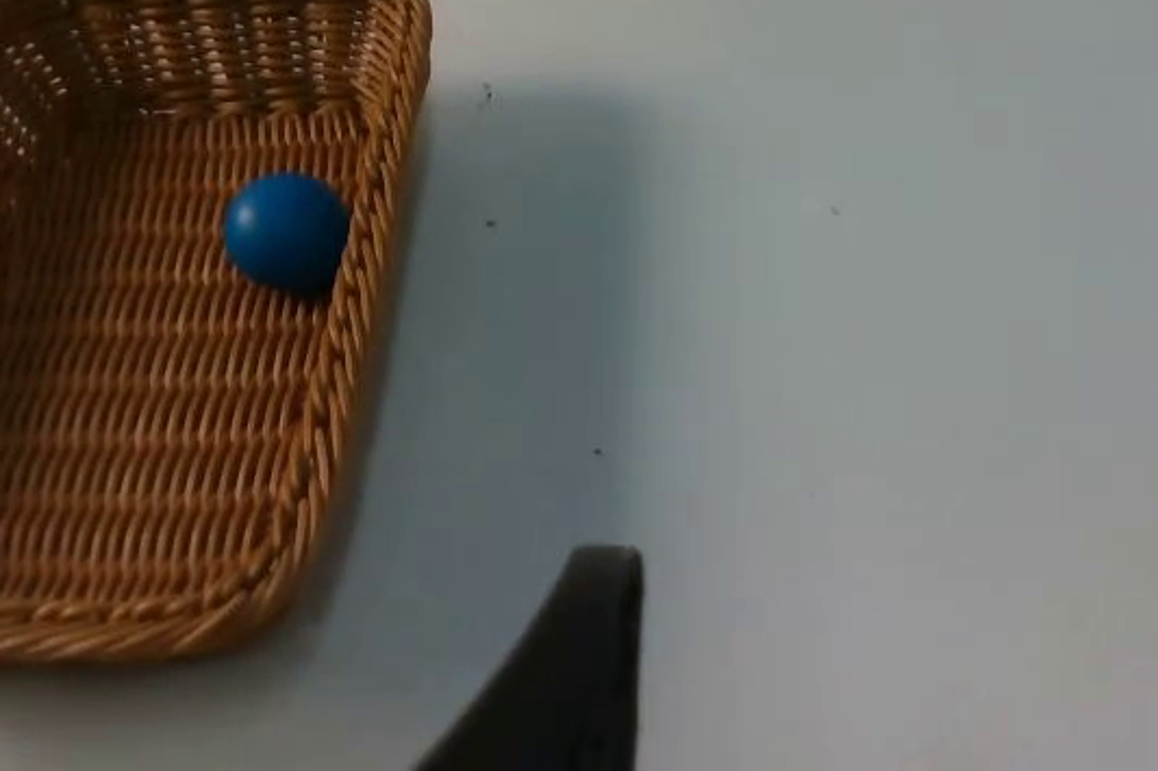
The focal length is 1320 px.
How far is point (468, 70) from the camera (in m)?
0.599
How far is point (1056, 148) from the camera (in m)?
0.558
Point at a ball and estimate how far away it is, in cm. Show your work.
Position in the image: (285, 231)
Edges: (265, 287), (306, 177)
Size in the image = √((306 - 265)² + (287 - 177)²) = 117 px
Actual size ≈ 4.3 cm
Distance = focal length × actual size / size in the image = 1320 × 4.3 / 117 = 48.5 cm
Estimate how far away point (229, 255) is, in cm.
48.6
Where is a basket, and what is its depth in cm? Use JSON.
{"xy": [359, 313], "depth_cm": 43.5}
